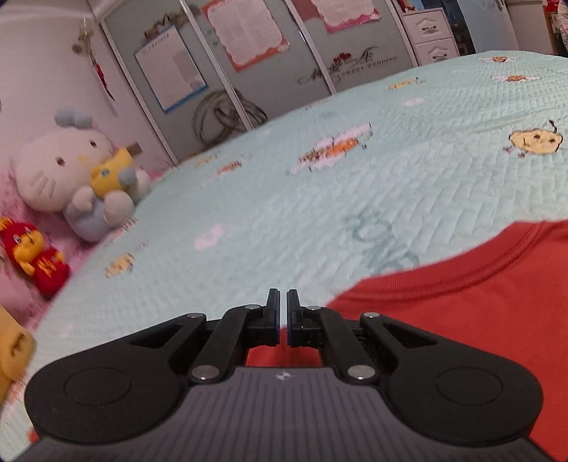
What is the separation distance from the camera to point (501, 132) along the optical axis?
0.252m

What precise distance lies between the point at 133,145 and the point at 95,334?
1754mm

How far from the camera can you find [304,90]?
173.1 centimetres

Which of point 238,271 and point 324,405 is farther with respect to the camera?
point 238,271

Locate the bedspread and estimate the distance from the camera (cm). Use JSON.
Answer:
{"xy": [319, 213], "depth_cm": 29.7}

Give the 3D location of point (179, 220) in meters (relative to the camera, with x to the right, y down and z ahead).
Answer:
(-0.213, -0.024, 0.505)

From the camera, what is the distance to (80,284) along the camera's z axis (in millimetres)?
527

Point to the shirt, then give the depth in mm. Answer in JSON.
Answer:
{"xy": [443, 313], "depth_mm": 129}

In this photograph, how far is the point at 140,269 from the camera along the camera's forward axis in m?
0.403

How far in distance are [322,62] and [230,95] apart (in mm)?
712

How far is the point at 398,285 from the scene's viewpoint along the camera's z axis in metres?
0.161

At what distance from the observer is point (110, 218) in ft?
2.600

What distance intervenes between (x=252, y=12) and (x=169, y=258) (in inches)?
74.47

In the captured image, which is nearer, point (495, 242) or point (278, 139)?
point (495, 242)

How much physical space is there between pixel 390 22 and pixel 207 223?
1944 millimetres

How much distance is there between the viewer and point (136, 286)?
357 millimetres

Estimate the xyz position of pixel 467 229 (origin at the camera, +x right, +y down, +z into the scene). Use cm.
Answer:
(14.7, -0.3, 17.7)

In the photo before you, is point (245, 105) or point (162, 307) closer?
point (162, 307)

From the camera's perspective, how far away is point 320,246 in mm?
248

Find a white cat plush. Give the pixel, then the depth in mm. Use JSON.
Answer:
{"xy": [67, 174], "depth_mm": 697}
